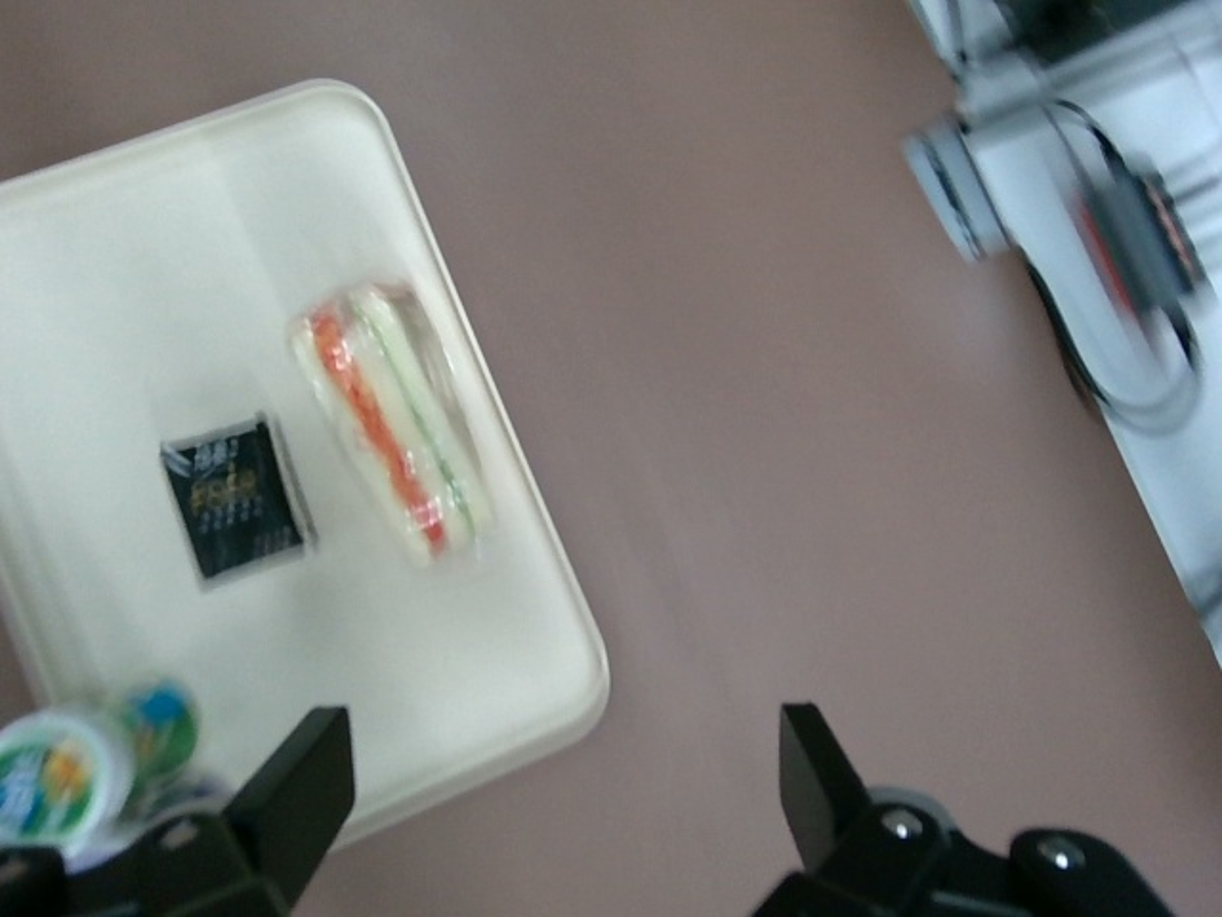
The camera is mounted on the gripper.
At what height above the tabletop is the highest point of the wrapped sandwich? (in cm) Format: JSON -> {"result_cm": 6.4}
